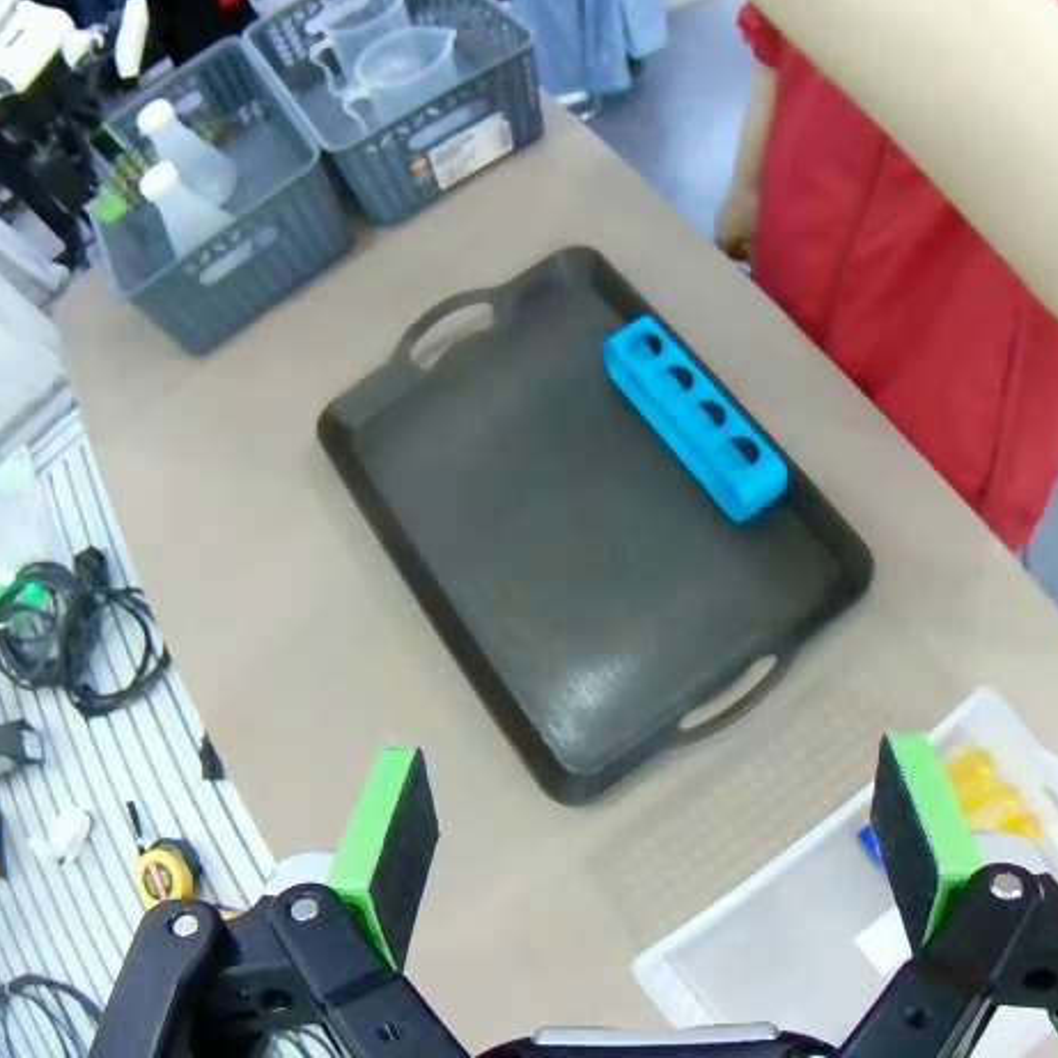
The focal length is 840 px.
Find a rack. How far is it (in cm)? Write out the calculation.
Position in the image: (694, 418)
Endpoints: (620, 329), (770, 503)
Size in pixels = sqrt((770 - 620)**2 + (503 - 329)**2) = 230 px
Actual size ~ 17.7 cm
Distance from the camera = focal length * actual size / size in pixels = 840 * 17.7 / 230 = 64.6 cm
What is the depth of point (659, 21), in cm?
177.4
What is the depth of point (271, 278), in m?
0.713
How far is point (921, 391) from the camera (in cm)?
62.6
